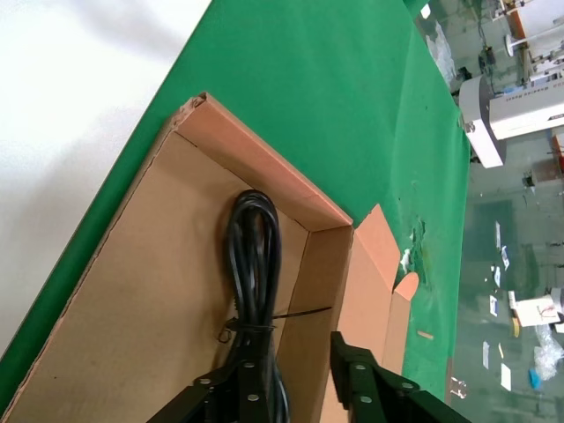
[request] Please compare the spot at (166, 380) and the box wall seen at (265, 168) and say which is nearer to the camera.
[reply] The spot at (166, 380)
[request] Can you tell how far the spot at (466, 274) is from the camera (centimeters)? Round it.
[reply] 268 cm
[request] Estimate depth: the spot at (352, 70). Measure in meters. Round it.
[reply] 0.44 m
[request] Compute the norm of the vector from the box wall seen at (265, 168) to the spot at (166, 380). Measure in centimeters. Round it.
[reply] 16 cm
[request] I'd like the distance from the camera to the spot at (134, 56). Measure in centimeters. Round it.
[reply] 23 cm
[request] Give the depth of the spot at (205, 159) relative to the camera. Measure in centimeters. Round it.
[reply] 27 cm
